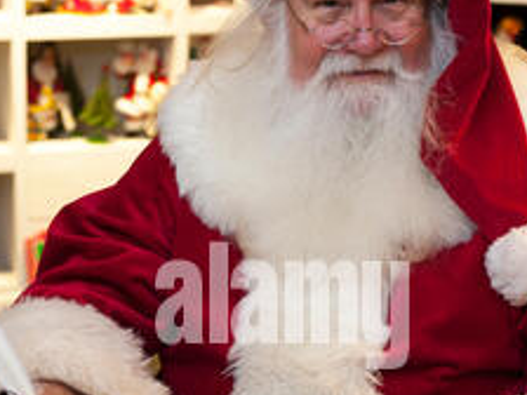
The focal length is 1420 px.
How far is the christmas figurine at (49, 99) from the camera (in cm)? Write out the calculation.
Opposite edges: (51, 47), (50, 140)
Physical size ≈ 28.8 cm
Size in pixels = √((51 − 50)² + (140 − 47)²) = 93 px
Distance from the camera = focal length × physical size / size in pixels = 1420 × 28.8 / 93 = 439.7 cm
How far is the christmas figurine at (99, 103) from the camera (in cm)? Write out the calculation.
Opposite edges: (103, 71), (114, 135)
Physical size ≈ 20.2 cm
Size in pixels = √((114 − 103)² + (135 − 71)²) = 65 px
Distance from the camera = focal length × physical size / size in pixels = 1420 × 20.2 / 65 = 441.3 cm
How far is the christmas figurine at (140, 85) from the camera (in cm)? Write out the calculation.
Opposite edges: (139, 45), (142, 136)
Physical size ≈ 28.8 cm
Size in pixels = √((142 − 139)² + (136 − 45)²) = 91 px
Distance from the camera = focal length × physical size / size in pixels = 1420 × 28.8 / 91 = 449.4 cm
